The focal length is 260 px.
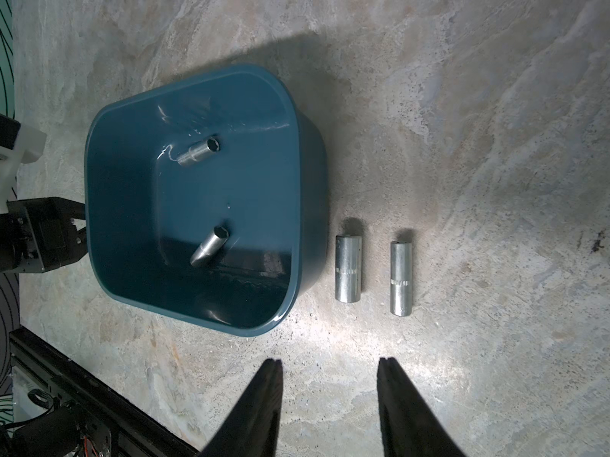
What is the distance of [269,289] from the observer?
0.734 ft

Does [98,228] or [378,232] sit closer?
[378,232]

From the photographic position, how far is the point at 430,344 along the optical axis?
0.17m

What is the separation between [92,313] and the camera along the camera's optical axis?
405mm

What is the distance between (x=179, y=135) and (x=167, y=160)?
0.04 metres

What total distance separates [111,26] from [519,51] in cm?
41.2

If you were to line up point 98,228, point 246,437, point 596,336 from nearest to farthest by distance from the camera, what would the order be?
1. point 246,437
2. point 596,336
3. point 98,228

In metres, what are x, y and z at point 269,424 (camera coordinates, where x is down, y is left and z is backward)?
(0.056, 0.011, -0.081)

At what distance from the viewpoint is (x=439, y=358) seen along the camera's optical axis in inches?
6.81

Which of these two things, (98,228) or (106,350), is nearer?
(98,228)

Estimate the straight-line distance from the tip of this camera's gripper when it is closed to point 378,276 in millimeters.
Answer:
106

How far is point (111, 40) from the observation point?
319 mm

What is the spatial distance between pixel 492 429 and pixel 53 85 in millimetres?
618

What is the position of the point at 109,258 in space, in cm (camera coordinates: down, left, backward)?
(2.8, 19.1, -26.9)

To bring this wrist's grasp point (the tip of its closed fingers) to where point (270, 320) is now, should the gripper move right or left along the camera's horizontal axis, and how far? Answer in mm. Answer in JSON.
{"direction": "left", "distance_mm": 28}

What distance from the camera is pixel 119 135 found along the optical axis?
26.4cm

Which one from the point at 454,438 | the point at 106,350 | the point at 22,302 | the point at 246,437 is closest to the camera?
the point at 246,437

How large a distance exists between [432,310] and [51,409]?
2.005 ft

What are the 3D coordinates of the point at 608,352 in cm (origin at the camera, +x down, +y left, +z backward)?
(6.4, -16.8, -12.9)

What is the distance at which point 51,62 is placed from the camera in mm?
391

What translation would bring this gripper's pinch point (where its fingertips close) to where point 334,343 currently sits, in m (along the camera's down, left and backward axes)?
(0.039, -0.017, -0.117)

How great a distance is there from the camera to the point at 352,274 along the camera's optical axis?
183 millimetres

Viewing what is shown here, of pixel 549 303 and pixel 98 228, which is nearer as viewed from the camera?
pixel 549 303

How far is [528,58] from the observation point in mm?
136

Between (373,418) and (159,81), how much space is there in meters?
0.36

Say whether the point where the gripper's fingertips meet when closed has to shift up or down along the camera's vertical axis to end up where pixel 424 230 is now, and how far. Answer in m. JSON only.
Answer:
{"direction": "up", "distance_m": 0.048}

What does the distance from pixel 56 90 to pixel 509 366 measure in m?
0.60
